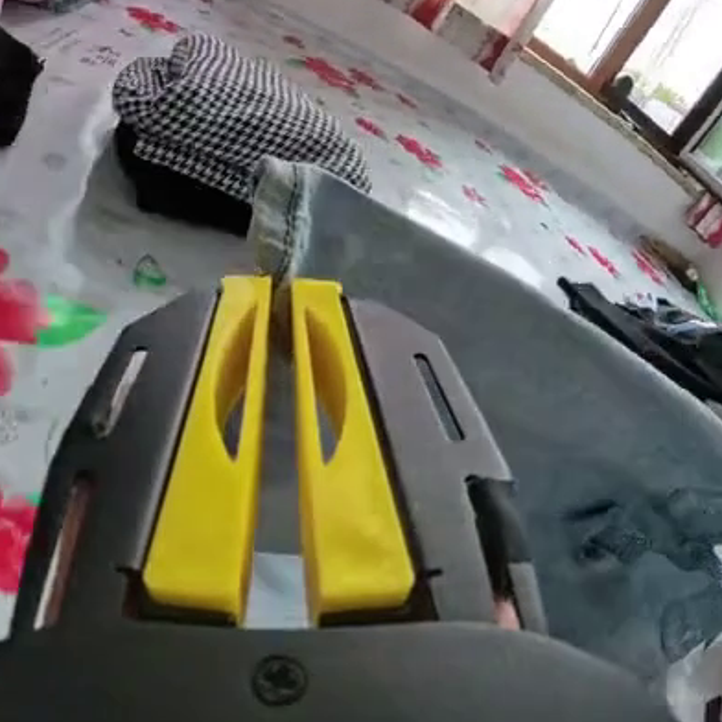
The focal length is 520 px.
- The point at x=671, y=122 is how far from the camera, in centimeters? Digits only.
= 212.9
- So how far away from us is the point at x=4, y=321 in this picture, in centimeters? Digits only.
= 35.4
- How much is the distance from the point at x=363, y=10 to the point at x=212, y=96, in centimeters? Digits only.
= 137.6
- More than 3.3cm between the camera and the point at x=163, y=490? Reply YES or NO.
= YES
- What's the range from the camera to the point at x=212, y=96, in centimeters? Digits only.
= 46.1
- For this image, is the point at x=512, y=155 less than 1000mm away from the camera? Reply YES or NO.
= NO
